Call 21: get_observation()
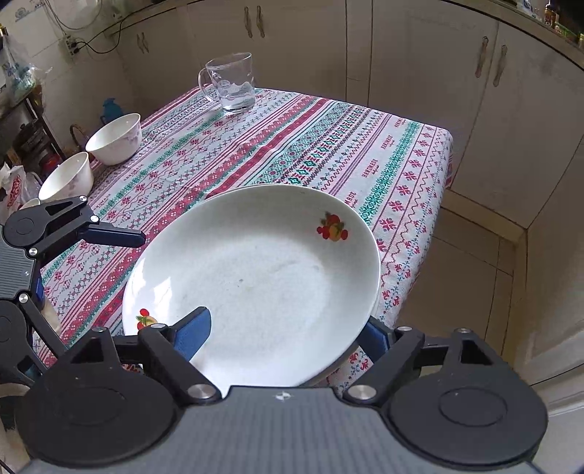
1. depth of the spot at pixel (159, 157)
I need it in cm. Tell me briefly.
The depth is 38.1 centimeters.
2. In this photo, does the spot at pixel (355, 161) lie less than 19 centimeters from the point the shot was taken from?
No.
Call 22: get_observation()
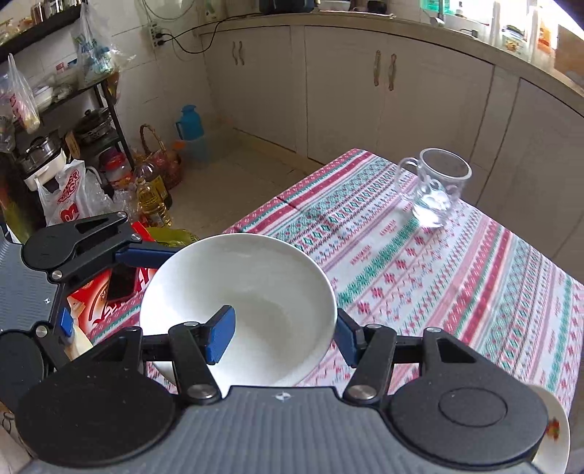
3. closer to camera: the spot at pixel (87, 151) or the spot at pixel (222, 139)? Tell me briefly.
Should be the spot at pixel (87, 151).
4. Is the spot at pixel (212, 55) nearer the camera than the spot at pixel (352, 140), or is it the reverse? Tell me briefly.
The spot at pixel (352, 140) is closest.
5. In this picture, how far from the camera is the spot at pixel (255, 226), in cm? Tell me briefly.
Close to 39.4 centimeters.
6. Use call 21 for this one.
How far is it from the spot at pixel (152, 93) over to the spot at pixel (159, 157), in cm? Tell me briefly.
About 152.1 centimeters, straight-line.
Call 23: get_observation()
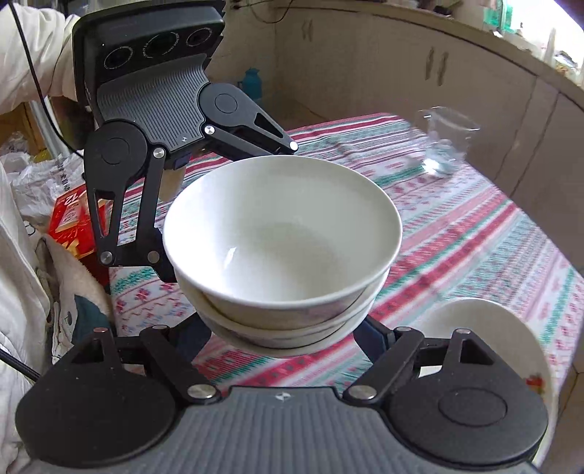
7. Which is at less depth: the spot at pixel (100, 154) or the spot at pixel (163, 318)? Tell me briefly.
The spot at pixel (100, 154) is closer.
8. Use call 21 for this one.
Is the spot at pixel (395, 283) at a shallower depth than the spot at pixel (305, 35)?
Yes.
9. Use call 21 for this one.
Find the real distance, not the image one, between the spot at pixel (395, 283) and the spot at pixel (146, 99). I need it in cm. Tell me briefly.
About 197.6 centimeters apart.
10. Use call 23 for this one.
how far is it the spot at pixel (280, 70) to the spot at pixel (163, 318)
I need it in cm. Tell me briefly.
~190.7 centimeters
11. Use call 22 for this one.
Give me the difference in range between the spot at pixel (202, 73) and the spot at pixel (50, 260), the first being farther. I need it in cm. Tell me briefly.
By about 129.0 centimeters.
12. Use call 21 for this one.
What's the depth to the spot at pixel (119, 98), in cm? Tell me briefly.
That's 142.5 centimeters.
